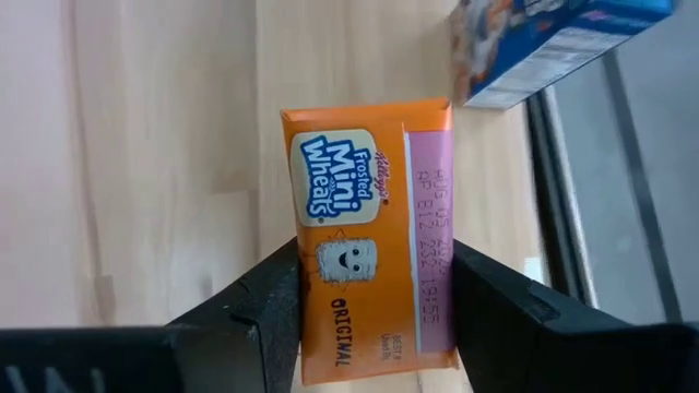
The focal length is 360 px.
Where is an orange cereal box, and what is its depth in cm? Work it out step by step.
Pixel: (369, 153)
Endpoints: (299, 247), (453, 234)
Apparent span = sqrt((453 - 299)^2 + (247 - 234)^2) = 155 px
Real span ≈ 3.8 cm
Depth = focal length * real span / apparent span = 360 * 3.8 / 155 = 8.8 cm
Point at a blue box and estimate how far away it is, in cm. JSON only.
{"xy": [525, 42], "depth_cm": 18.3}
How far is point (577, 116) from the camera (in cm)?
131.9
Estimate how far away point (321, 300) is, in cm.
8.7
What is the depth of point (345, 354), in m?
0.089
